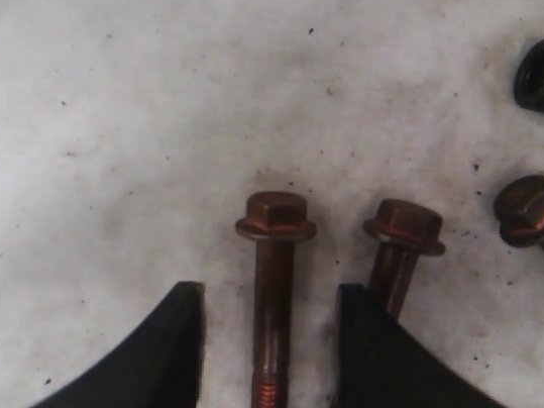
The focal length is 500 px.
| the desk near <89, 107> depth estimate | 12.6 centimetres. |
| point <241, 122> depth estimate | 12.9 centimetres. |
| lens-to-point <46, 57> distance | 12.4 centimetres. |
